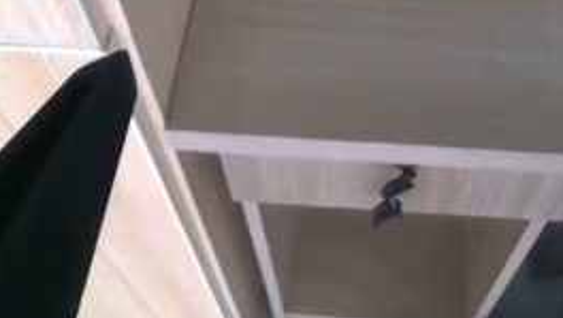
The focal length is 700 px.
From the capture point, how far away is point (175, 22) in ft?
1.727

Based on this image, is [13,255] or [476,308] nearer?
[13,255]

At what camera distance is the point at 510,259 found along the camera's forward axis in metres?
0.765

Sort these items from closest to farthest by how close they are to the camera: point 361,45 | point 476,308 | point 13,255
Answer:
point 13,255 → point 361,45 → point 476,308

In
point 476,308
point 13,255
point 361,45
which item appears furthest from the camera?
point 476,308

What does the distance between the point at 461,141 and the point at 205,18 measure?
0.722 ft

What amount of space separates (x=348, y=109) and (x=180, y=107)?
0.399 ft

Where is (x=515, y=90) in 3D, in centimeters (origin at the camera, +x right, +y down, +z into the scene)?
(17.2, -5.0, 51.5)

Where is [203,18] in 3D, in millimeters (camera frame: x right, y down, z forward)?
(-61, -110, 560)

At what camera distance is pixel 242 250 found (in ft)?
2.817

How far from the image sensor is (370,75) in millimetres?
527

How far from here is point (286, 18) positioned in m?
0.557

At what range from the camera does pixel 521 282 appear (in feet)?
3.841

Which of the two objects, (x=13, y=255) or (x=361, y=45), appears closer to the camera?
(x=13, y=255)

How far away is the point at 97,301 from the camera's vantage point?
85.0 cm

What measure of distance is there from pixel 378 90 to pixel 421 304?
2.023 ft

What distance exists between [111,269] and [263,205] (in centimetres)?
17.0

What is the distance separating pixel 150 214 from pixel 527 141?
31.4 centimetres

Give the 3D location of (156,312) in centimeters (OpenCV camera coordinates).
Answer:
(-14.6, 18.0, 86.7)

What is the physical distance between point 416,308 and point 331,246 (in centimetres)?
15.6

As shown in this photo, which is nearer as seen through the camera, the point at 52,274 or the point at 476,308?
the point at 52,274

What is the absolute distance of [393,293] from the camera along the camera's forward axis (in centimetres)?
106.9

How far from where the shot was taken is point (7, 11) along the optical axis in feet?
1.270
